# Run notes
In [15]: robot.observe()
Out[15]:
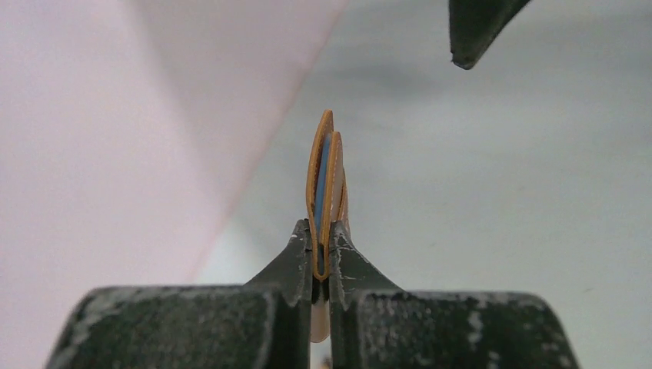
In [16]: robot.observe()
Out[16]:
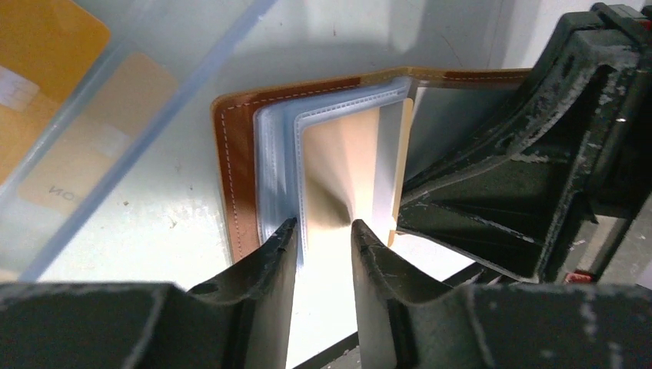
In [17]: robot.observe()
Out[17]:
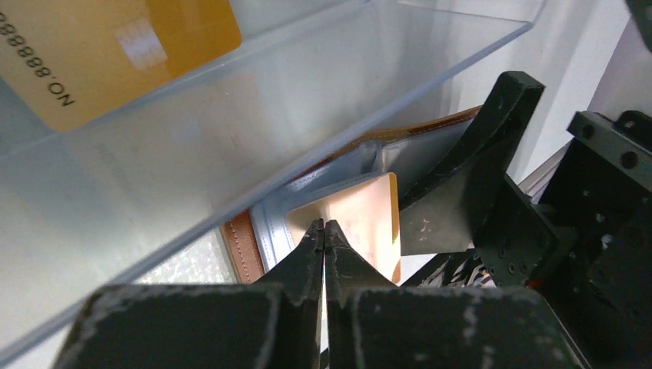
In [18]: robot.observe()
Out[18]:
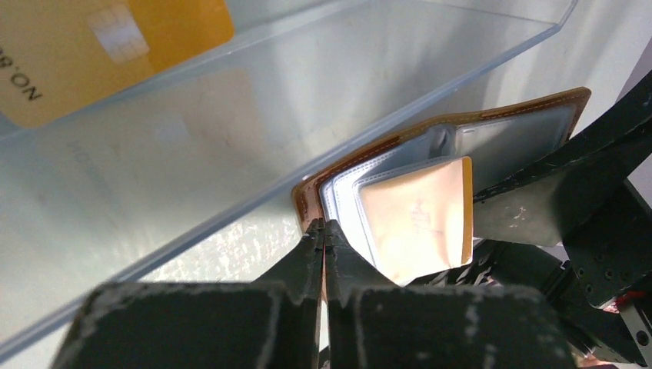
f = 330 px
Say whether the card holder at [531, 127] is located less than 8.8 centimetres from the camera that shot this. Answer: Nope.
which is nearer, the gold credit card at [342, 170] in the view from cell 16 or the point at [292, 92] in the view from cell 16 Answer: The point at [292, 92] in the view from cell 16.
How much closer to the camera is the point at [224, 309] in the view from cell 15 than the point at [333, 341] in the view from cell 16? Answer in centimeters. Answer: 22.5 centimetres.
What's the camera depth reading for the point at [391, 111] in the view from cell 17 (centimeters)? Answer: 16.7 centimetres.
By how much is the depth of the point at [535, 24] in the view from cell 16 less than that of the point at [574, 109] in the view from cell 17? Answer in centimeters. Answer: 28.1 centimetres.
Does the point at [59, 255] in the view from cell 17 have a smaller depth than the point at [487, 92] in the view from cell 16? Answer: Yep.
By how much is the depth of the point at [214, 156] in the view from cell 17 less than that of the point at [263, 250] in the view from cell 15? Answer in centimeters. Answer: 48.6 centimetres.
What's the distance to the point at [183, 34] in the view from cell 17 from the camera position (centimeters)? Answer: 8.5 centimetres.
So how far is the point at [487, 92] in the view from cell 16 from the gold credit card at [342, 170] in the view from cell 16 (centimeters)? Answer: 9.6 centimetres.
